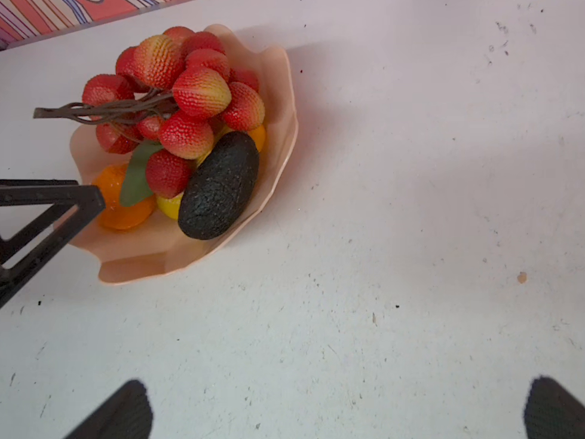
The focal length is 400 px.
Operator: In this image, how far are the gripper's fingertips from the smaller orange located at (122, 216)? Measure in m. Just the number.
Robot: 0.335
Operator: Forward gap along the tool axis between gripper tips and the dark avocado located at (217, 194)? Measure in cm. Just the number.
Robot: 22.8
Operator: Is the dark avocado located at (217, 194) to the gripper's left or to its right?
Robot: left
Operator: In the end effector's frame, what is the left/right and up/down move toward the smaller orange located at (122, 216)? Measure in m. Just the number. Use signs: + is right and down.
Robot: (-0.190, 0.114)
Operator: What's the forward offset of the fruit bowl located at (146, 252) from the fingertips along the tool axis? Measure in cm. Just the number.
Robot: 23.6
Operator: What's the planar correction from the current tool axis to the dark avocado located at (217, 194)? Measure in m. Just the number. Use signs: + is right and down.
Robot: (-0.093, 0.079)
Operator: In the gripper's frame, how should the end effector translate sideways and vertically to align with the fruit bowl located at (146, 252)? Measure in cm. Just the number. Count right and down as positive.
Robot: (-16.8, 14.0)
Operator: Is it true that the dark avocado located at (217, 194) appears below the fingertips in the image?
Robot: no
